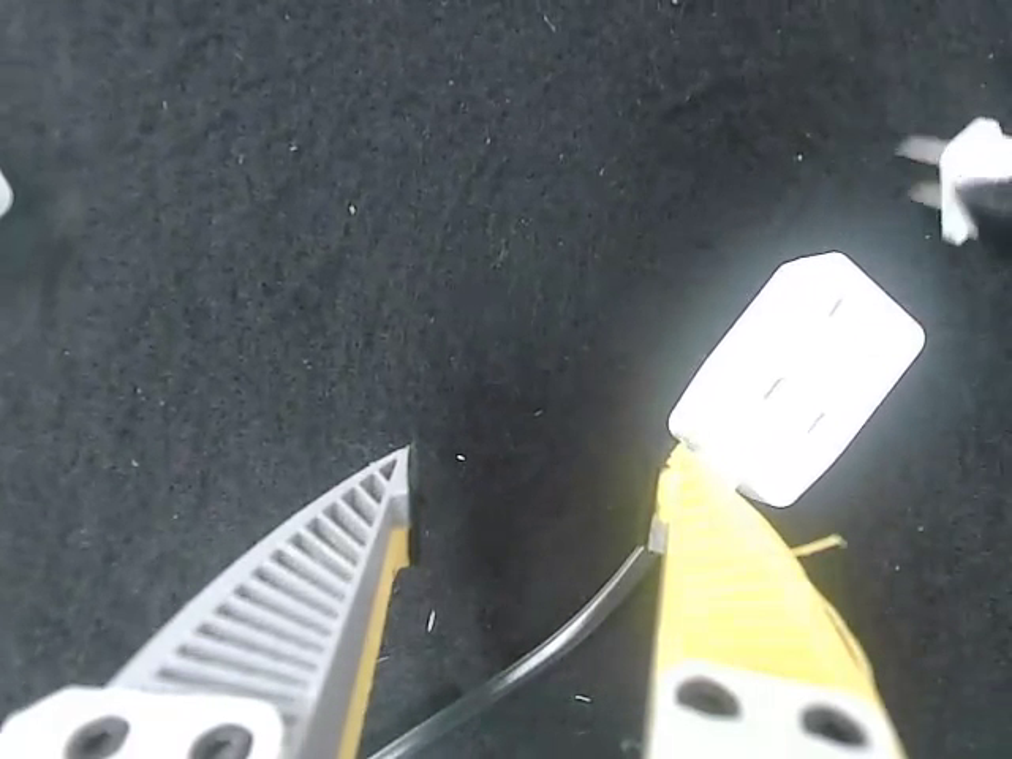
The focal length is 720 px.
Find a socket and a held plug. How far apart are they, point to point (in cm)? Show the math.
Socket: at (799, 381), depth: about 14.8 cm
Held plug: at (973, 177), depth: about 15.5 cm
Offset in the image plane: about 6.0 cm
Depth offset = 15.5 - 14.8 = 0.7 cm
Distance = sqrt(offset in the image plane^2 + depth offset^2) = sqrt(6.0^2 + 0.7^2) = 6.0 cm
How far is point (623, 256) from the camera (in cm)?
16.4
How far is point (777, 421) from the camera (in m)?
0.149
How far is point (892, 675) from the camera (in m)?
0.167
